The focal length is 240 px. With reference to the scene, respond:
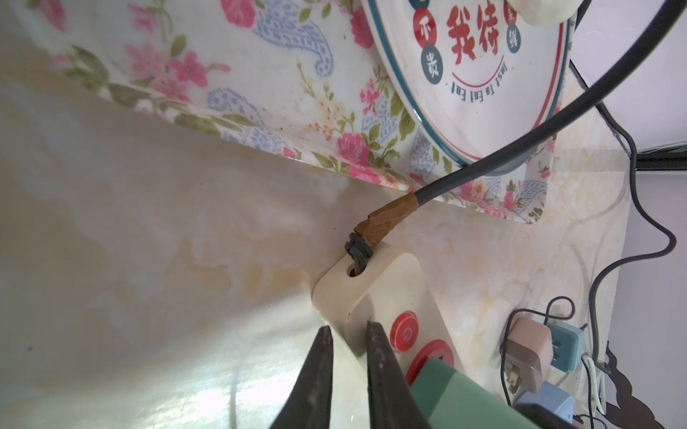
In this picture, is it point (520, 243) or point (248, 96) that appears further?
point (520, 243)

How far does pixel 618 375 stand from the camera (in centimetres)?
52.1

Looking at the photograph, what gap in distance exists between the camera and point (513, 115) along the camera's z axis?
17.5 cm

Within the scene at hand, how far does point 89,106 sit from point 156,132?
0.62 inches

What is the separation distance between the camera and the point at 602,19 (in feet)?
0.820

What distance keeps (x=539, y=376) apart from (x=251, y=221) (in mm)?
282

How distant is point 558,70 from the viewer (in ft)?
0.602

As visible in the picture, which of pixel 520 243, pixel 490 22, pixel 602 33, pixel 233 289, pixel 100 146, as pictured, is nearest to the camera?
pixel 100 146

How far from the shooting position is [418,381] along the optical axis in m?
0.107

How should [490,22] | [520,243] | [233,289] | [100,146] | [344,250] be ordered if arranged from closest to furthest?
[100,146]
[233,289]
[344,250]
[490,22]
[520,243]

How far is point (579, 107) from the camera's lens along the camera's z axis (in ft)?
0.359

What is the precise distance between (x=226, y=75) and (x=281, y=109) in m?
0.021

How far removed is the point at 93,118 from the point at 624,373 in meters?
0.885

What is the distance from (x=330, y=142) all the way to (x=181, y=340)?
3.64 inches

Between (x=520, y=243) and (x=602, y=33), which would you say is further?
(x=602, y=33)

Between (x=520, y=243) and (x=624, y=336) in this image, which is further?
(x=624, y=336)

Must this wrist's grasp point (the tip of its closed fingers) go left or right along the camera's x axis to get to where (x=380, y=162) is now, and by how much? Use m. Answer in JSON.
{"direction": "right", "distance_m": 0.018}

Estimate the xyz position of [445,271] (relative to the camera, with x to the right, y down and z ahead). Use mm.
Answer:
(72, 43, 172)

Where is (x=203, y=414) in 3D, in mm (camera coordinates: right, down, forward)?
(-55, 76, 93)

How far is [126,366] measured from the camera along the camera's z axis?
0.079 meters

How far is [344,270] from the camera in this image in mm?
112

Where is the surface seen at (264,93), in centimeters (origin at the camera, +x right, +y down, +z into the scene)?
(-3.0, -4.0, 9.0)

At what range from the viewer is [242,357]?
0.099 m

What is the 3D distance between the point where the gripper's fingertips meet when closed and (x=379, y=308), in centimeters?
1.9

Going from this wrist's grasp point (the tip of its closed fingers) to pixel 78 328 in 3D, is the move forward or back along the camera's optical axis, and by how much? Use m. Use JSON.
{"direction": "back", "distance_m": 0.023}

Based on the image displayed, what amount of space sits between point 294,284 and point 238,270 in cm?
2.6

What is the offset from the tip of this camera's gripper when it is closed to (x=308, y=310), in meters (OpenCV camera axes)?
(-0.017, -0.004, 0.019)
